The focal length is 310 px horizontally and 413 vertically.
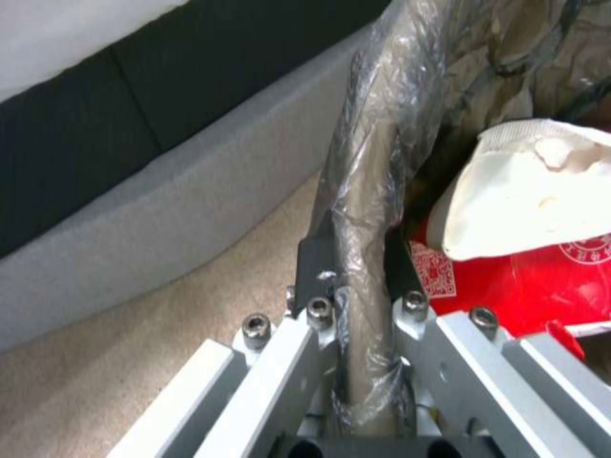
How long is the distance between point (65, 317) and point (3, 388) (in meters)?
0.118

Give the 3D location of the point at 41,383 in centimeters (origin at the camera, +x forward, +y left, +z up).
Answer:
(45.5, 39.4, -17.3)

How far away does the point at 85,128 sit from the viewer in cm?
34.7

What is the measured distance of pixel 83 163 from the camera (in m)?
0.366

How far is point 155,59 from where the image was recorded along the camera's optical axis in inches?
13.90

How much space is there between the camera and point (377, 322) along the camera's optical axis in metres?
0.095

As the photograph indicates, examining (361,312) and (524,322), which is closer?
(361,312)

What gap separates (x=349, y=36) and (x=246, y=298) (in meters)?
0.363

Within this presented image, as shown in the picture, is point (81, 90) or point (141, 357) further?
point (141, 357)

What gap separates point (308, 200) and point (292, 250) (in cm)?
8.7

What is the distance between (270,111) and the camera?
1.555 ft

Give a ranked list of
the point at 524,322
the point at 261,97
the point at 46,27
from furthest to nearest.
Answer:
the point at 261,97 → the point at 46,27 → the point at 524,322

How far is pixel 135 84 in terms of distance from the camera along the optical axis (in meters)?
0.355

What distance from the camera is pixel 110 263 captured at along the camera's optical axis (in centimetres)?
44.6

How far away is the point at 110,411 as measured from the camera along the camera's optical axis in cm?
41.8

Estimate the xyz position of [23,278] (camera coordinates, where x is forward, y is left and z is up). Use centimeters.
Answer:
(39.9, 36.8, -4.9)

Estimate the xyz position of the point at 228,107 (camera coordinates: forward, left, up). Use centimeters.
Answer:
(43.9, 10.9, 13.1)

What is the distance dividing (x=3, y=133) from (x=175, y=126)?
6.63 inches

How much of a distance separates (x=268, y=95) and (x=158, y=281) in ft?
0.934

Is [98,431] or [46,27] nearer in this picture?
[46,27]

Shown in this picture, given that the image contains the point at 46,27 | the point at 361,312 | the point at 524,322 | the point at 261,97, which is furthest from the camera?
the point at 261,97

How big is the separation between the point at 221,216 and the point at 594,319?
17.91 inches

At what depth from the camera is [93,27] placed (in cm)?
30.4
